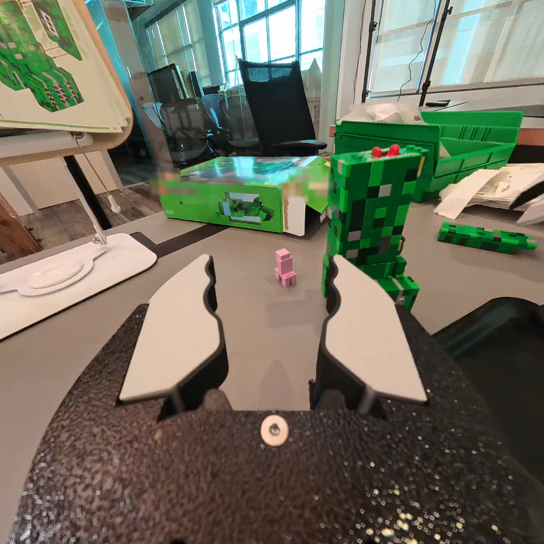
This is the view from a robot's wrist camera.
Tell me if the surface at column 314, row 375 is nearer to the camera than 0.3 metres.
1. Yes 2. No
1.

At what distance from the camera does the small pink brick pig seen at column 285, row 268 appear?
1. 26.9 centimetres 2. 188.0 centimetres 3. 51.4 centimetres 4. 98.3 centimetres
1.

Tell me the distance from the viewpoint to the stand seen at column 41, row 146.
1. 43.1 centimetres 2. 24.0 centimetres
2.

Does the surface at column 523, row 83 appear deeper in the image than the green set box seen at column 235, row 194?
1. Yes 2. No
1.

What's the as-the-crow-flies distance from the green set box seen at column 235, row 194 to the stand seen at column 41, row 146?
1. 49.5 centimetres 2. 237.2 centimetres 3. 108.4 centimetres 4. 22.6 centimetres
4.

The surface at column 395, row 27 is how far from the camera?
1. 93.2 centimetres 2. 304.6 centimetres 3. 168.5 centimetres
2.

